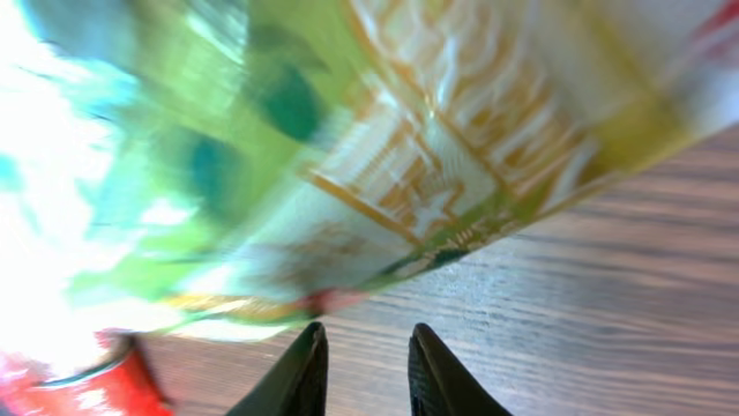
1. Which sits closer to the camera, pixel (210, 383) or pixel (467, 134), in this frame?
Going with pixel (467, 134).
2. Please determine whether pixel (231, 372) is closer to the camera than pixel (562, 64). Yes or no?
no
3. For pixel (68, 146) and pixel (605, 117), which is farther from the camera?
Looks like pixel (68, 146).
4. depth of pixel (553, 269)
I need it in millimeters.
Pixel (553, 269) sits about 106 millimetres away.
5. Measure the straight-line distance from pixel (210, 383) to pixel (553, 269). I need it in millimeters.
183 millimetres or so.
